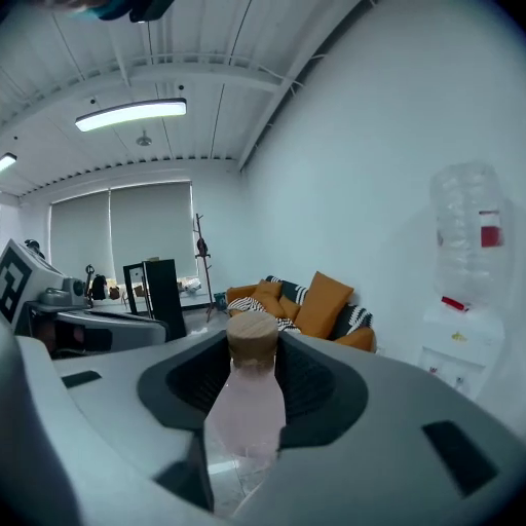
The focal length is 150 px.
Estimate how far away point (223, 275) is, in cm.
288.0
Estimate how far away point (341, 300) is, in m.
0.96
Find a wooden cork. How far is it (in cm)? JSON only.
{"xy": [252, 337], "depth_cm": 6.9}
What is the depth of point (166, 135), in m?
1.74
